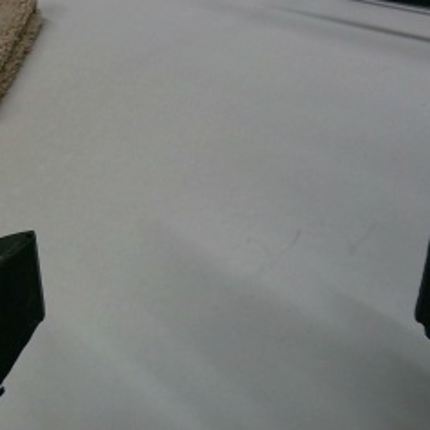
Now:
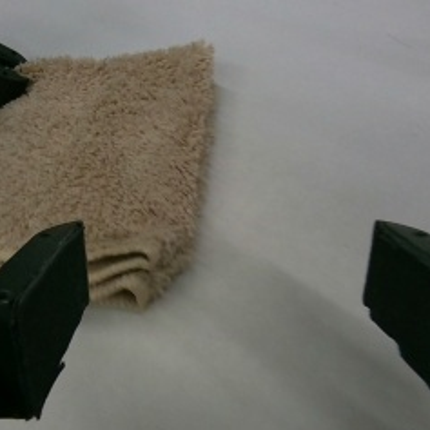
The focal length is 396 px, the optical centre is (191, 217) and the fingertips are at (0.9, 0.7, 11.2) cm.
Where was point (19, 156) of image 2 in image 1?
out of view
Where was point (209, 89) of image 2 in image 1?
[27, 15]
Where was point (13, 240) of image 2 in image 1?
out of view
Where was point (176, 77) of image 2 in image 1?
[5, 8]
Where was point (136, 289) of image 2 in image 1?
out of view
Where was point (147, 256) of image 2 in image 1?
out of view
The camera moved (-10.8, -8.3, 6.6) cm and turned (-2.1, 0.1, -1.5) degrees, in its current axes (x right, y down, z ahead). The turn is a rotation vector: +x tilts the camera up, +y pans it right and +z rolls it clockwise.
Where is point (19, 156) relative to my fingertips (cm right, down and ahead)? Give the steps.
Match in image 1: out of view, so can't triangulate
Estimated depth ≈ 17.8 cm
Right of the camera = (x - centre x) · depth / focal length = (19 - 191) · 17.8 / 396 = -7.7 cm
Down from the camera = (y - centre y) · depth / focal length = (156 - 217) · 17.8 / 396 = -2.7 cm
From the fingertips = (right, down, depth) - fingertips = (-7.7, -2.7, 17.8) - (0.9, 0.7, 11.2) = (-8.6, -3.4, 6.6) cm
Would the fingertips close on that exact spot? no
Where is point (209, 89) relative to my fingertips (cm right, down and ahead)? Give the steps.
Match in image 1: (27, 15)
Lens distortion: small
Corrected for the turn = (27, 15) rotated by (2.1, -0.1, 1.5) degrees = (29, -8)
Parallax in x = 29 - 209 = -180 px
Pixels from centre = 29 - 191 = -162 px
Depth = (focal length · move right - pixels from centre · move ahead) / parallax = (396 · (-10.8) - (-162) · 6.6) / (-180) = (-4276.8 - (-1069.2)) / (-180) = -3207.6 / (-180) = 17.8 cm
Right of the camera = (x - centre x) · depth / focal length = (209 - 191) · 17.8 / 396 = 0.8 cm
Down from the camera = (y - centre y) · depth / focal length = (89 - 217) · 17.8 / 396 = -5.8 cm
From the fingertips = (right, down, depth) - fingertips = (0.8, -5.8, 17.8) - (0.9, 0.7, 11.2) = (-0.1, -6.5, 6.6) cm
Would the fingertips close on that exact spot? no
